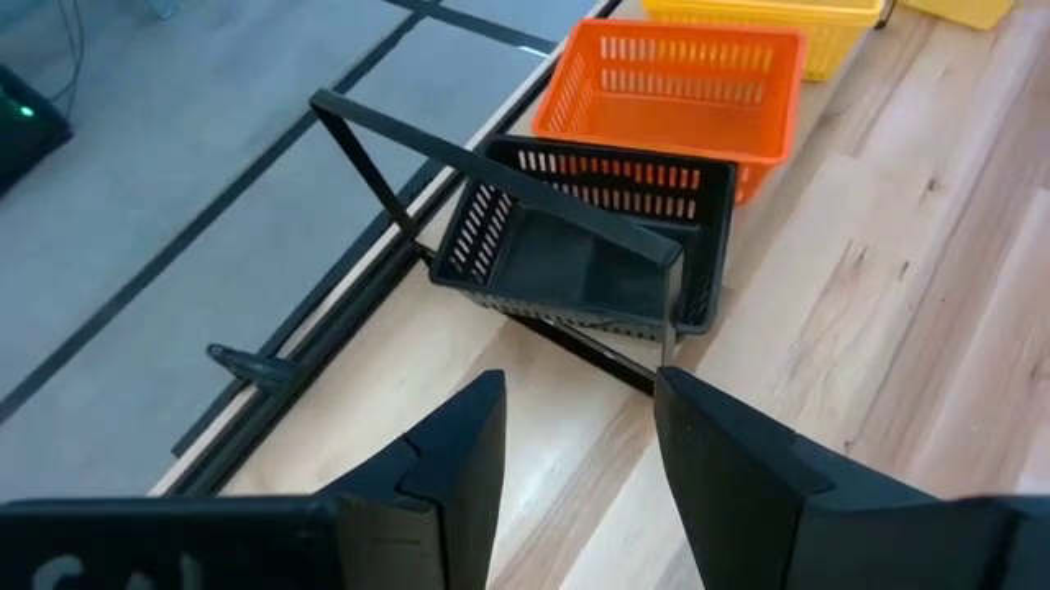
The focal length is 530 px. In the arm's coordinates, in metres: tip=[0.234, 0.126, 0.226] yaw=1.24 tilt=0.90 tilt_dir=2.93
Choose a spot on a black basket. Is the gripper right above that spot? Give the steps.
Black basket: pixel (537, 269)
Going straight down, the gripper lands at: (611, 537)
Error right in the picture ≈ -0.037 m
Error up in the picture ≈ 0.166 m
Picture right, in the arm's axes = (cos(yaw), sin(yaw)) = (cos(1.24), sin(1.24)) = (0.325, 0.946)
Picture up, in the arm's axes = (-sin(yaw), cos(yaw)) = (-0.946, 0.325)
Move = error right × picture right + error up × picture up = -0.037 × (0.325, 0.946) + 0.166 × (-0.946, 0.325) = (-0.169, 0.019) m
New position = tip + move = (0.234, 0.126) + (-0.169, 0.019) = (0.065, 0.145) m
Distance to move = √((-0.169)² + 0.019²) = 0.170 m
Lined up (within 0.02 m)? 0.170 ≥ 0.02, so no
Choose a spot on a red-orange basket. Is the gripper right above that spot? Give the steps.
Red-orange basket: pixel (673, 89)
Going straight down, the gripper lands at: (611, 537)
Error right in the picture ≈ 0.072 m
Error up in the picture ≈ 0.304 m
Picture right, in the arm's axes = (cos(yaw), sin(yaw)) = (cos(1.24), sin(1.24)) = (0.325, 0.946)
Picture up, in the arm's axes = (-sin(yaw), cos(yaw)) = (-0.946, 0.325)
Move = error right × picture right + error up × picture up = 0.072 × (0.325, 0.946) + 0.304 × (-0.946, 0.325) = (-0.264, 0.167) m
New position = tip + move = (0.234, 0.126) + (-0.264, 0.167) = (-0.030, 0.293) m
Distance to move = √((-0.264)² + 0.167²) = 0.312 m
Lined up (within 0.02 m)? 0.312 ≥ 0.02, so no
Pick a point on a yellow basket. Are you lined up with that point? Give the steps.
Yellow basket: pixel (832, 41)
Going straight down, the gripper lands at: (611, 537)
Error right in the picture ≈ 0.188 m
Error up in the picture ≈ 0.320 m
Picture right, in the arm's axes = (cos(yaw), sin(yaw)) = (cos(1.24), sin(1.24)) = (0.325, 0.946)
Picture up, in the arm's axes = (-sin(yaw), cos(yaw)) = (-0.946, 0.325)
Move = error right × picture right + error up × picture up = 0.188 × (0.325, 0.946) + 0.320 × (-0.946, 0.325) = (-0.242, 0.282) m
New position = tip + move = (0.234, 0.126) + (-0.242, 0.282) = (-0.008, 0.408) m
Distance to move = √((-0.242)² + 0.282²) = 0.372 m
Lined up (within 0.02 m)? 0.372 ≥ 0.02, so no
